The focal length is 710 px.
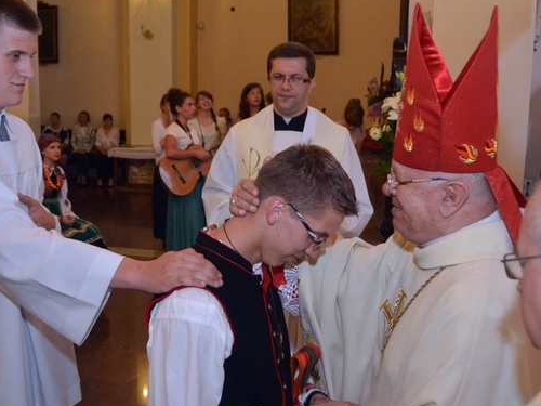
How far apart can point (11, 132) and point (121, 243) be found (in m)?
5.66

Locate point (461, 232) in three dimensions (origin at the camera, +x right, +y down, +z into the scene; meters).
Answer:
(0.50, 0.08, 1.86)

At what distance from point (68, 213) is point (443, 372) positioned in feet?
15.4

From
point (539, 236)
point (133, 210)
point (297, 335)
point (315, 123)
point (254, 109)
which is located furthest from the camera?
point (133, 210)

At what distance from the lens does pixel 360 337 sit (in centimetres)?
214

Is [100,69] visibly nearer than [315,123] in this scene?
No

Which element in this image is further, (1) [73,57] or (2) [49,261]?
(1) [73,57]

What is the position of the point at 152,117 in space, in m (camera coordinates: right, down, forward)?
(-2.06, -1.49, 12.48)

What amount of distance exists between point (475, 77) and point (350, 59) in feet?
37.5

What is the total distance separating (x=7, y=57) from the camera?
2173 mm

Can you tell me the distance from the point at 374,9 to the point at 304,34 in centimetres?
133

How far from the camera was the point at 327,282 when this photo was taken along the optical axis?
7.31 feet

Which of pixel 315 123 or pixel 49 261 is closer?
pixel 49 261

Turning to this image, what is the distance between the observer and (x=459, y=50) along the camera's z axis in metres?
4.58

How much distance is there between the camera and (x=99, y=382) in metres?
4.07

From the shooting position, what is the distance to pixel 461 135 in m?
1.86

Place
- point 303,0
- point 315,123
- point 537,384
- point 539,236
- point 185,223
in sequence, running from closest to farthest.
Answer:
1. point 539,236
2. point 537,384
3. point 315,123
4. point 185,223
5. point 303,0

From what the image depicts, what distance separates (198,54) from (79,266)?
39.5 feet

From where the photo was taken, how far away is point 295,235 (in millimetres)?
1771

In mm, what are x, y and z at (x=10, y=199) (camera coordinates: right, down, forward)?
(-732, -9, 2005)

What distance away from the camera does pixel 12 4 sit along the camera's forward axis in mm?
2158

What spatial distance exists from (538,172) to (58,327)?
7.35 meters

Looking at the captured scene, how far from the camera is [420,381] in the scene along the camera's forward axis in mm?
1695
